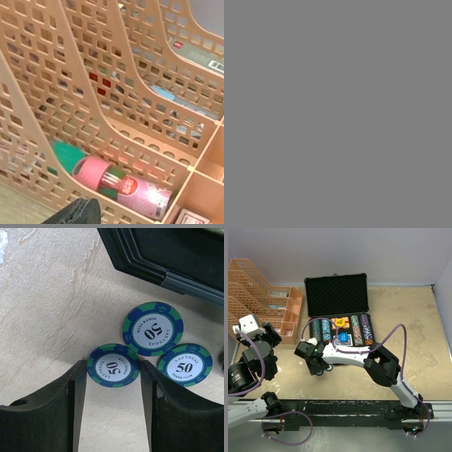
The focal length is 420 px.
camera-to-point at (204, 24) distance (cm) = 74.7
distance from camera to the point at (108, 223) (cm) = 47.3
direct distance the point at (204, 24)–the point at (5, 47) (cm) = 39.0
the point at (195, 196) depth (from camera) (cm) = 48.0
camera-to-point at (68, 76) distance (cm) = 47.3
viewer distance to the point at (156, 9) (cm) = 54.5
